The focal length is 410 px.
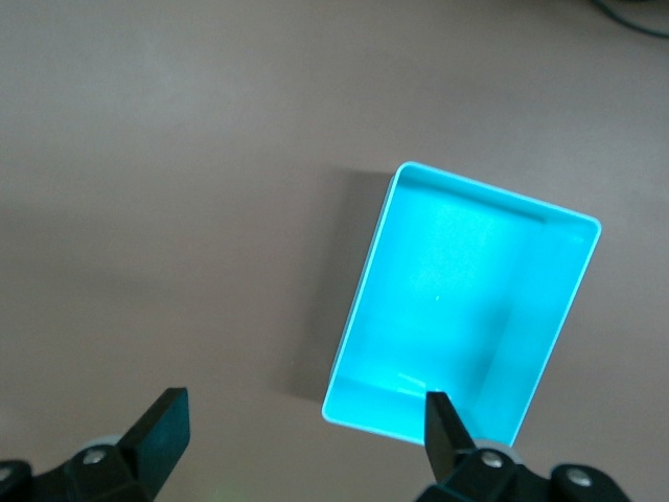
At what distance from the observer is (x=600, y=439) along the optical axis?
0.601 m

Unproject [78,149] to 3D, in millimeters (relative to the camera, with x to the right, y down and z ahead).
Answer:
(-339, -136, 527)

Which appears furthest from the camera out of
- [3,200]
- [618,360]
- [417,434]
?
[618,360]

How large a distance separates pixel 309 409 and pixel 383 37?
51.7 cm

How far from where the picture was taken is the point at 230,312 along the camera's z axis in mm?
566

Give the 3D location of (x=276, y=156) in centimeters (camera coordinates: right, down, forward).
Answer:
(-7.9, -12.6, 53.0)

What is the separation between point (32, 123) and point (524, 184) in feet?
2.132

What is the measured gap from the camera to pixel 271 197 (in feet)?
1.767

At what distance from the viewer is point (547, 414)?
594 millimetres

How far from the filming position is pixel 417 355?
1.891ft

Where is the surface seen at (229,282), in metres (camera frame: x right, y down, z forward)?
(-0.149, 0.042, 0.558)

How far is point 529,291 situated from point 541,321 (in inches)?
2.15

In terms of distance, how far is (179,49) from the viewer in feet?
1.661

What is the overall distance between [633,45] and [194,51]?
1.819 ft

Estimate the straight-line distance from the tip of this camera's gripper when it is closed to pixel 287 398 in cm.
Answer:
45.6

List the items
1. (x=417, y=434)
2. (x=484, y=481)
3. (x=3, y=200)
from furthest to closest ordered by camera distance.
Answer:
(x=3, y=200), (x=417, y=434), (x=484, y=481)

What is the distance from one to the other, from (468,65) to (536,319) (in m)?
0.334

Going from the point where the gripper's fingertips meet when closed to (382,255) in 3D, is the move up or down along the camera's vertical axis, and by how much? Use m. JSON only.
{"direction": "up", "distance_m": 0.056}

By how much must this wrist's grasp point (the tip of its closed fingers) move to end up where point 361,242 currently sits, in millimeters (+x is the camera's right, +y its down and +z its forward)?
(43, -74, 386)

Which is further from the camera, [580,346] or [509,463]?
[580,346]

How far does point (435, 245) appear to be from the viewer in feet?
1.805

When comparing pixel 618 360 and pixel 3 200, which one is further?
pixel 618 360

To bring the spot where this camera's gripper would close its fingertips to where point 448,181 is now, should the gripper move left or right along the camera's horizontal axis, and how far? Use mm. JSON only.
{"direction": "right", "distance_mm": 140}

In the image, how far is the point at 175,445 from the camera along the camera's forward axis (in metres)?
0.137

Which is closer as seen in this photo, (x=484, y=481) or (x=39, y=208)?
(x=484, y=481)

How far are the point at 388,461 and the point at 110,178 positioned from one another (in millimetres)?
566

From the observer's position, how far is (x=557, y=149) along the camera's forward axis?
528 mm
